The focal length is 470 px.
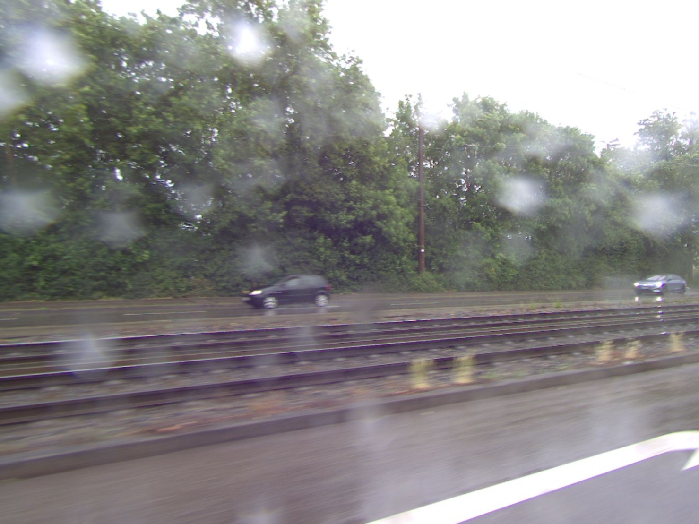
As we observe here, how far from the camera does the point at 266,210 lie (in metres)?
26.2

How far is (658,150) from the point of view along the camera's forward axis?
50.3 m

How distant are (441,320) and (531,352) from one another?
4.97 metres

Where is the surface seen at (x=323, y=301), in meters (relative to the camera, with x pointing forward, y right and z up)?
(20.68, -1.17, -1.68)

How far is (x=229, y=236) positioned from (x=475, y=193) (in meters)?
19.3

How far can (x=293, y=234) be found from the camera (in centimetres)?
2792

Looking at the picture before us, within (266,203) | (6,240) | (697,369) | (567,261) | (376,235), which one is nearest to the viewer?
(697,369)

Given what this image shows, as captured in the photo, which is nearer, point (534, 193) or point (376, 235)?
point (376, 235)

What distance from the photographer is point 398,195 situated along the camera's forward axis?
100 feet

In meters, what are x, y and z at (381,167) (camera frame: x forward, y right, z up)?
(30.60, 2.10, 5.95)

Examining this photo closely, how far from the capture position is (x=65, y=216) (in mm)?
21329

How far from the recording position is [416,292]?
92.0 ft

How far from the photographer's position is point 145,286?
2337 centimetres

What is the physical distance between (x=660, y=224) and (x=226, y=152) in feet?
144

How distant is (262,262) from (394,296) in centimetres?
779

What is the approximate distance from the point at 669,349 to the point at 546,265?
33423mm

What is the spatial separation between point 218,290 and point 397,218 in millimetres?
11637

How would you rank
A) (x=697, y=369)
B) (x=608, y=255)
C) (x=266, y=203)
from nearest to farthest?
(x=697, y=369)
(x=266, y=203)
(x=608, y=255)

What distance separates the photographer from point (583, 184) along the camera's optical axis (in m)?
39.3

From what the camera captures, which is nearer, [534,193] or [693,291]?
[693,291]

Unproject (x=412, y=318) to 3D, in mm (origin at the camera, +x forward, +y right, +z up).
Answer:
(12537, 1689, -1447)

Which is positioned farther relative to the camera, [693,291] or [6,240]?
[693,291]

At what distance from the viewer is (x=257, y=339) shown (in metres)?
8.68
